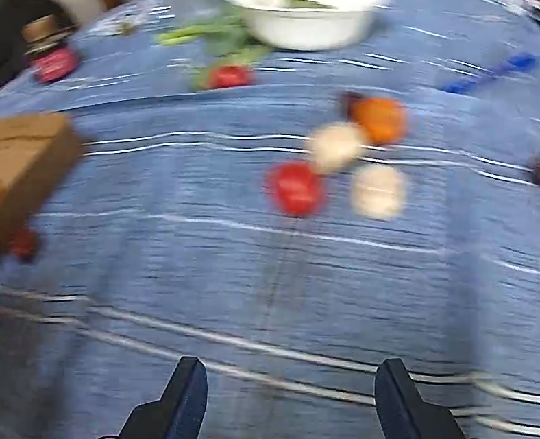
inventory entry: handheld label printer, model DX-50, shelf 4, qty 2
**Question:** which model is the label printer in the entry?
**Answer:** the label printer is model DX-50.

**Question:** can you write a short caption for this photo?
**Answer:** a gripper hovers over small round items scattered on a blue striped cloth.

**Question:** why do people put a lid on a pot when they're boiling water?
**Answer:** a lid keeps the heat in, so the water boils faster.

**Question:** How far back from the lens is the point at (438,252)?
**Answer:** The range from the camera to the point at (438,252) is 20.6 cm.

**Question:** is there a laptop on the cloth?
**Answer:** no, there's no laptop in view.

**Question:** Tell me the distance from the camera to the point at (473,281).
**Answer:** The distance between the lens and the point at (473,281) is 18.9 cm.

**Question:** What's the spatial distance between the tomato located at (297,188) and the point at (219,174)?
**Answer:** The estimated distance from the point at (219,174) to the tomato located at (297,188) is 7.1 cm.

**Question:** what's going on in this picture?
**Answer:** it's a blurry view of a blue cloth with white stripes, with a few red, orange and pale round items on it, a white bowl at the top, part of a brown box on the left and two dark gripper fingers at the bottom.

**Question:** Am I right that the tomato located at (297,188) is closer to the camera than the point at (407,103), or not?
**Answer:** yep

